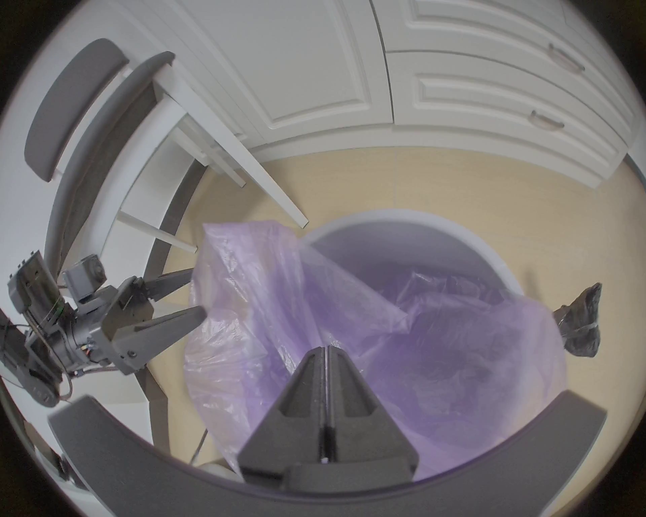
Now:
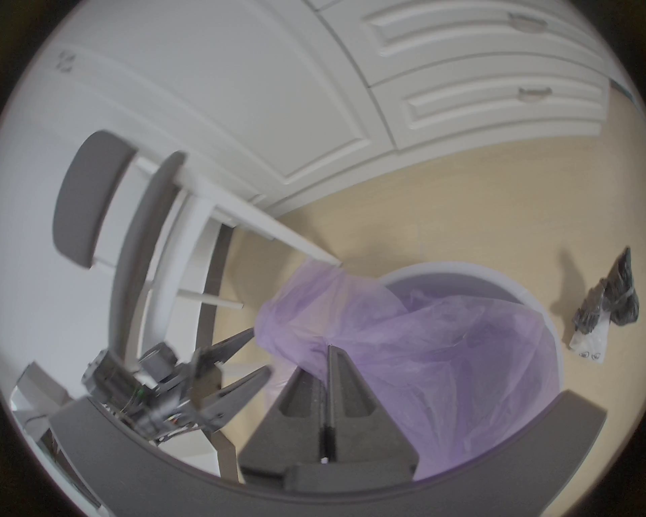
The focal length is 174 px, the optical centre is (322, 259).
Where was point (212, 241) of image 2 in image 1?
[181, 177]
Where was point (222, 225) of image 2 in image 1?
[195, 161]
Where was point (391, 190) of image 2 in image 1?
[377, 163]
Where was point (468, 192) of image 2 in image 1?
[451, 186]
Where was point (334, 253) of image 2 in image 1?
[303, 212]
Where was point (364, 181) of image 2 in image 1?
[353, 148]
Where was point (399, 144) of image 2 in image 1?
[397, 120]
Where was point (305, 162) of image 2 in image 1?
[297, 110]
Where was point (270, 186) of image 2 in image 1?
[254, 127]
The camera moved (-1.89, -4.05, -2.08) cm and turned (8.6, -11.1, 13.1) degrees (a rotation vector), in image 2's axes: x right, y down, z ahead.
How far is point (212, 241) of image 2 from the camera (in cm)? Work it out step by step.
In image 1: (181, 177)
Lens distortion: too large to triangulate
Depth ≈ 92.0 cm
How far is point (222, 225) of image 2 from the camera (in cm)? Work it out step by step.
In image 1: (195, 161)
Lens distortion: too large to triangulate
Depth ≈ 98.7 cm
